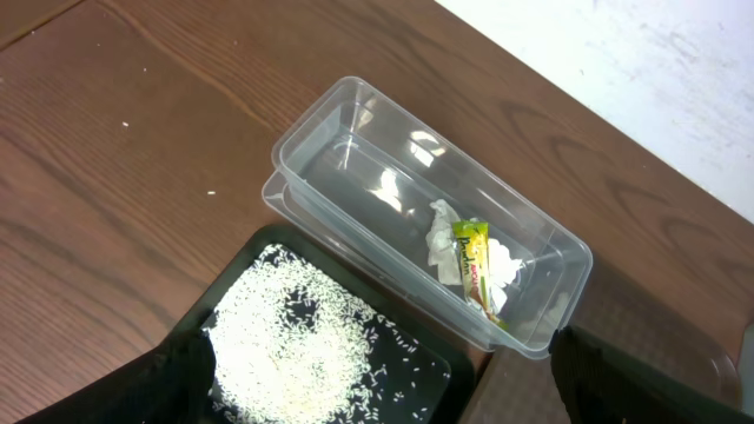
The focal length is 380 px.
> remaining end effector advance to the black tray at (454, 388)?
1: 11 centimetres 2: 5 centimetres 3: 3 centimetres 4: 22 centimetres
4
> Report the horizontal and vertical correction that brings the gripper in line with the black tray at (454, 388).
1: 8 centimetres right, 28 centimetres up 2: 8 centimetres right, 28 centimetres down 3: 8 centimetres left, 28 centimetres up 4: 8 centimetres left, 28 centimetres down
2
